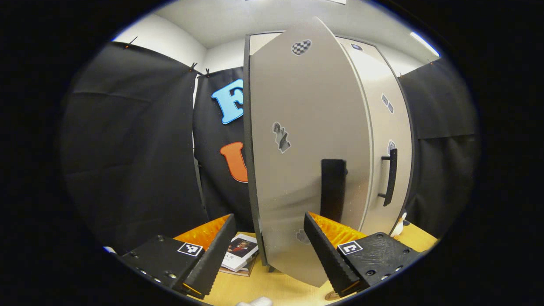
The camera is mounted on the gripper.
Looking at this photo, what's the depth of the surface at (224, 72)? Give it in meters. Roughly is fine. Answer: 0.88 m
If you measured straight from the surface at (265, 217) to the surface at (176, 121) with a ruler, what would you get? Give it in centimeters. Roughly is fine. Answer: 81 cm
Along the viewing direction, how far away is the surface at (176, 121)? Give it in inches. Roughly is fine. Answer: 28 in
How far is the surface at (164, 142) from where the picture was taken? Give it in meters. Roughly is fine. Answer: 0.63 m
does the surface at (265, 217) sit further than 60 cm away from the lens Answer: Nope
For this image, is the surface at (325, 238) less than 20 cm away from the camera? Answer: Yep
